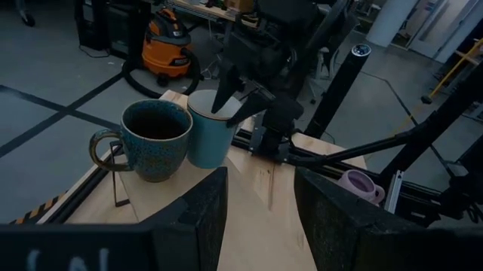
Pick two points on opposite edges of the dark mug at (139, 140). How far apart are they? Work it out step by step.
True span ≈ 11.1 cm
Edge pixels: (131, 170), (151, 100)
Span in pixels = √((151 - 131)² + (170 - 100)²) = 73 px
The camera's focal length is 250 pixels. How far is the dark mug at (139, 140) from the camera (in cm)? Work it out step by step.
Depth = focal length × true span / span in pixels = 250 × 11.1 / 73 = 38.0 cm
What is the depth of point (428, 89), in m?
4.652
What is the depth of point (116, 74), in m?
2.402
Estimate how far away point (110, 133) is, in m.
0.322
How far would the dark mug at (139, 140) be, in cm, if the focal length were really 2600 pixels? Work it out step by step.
Depth = focal length × true span / span in pixels = 2600 × 11.1 / 73 = 395.3 cm
